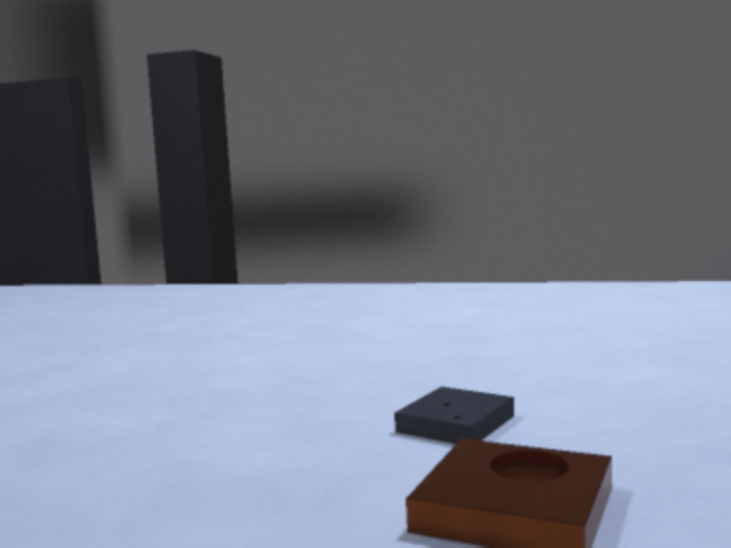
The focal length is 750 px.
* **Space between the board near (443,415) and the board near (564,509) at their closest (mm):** 30
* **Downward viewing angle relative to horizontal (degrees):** 9
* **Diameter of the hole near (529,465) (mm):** 39
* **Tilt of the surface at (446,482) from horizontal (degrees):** 0
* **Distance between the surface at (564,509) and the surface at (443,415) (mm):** 145
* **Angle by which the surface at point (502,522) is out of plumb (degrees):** 1
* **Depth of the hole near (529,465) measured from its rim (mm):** 7
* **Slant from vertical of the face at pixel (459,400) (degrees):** 90
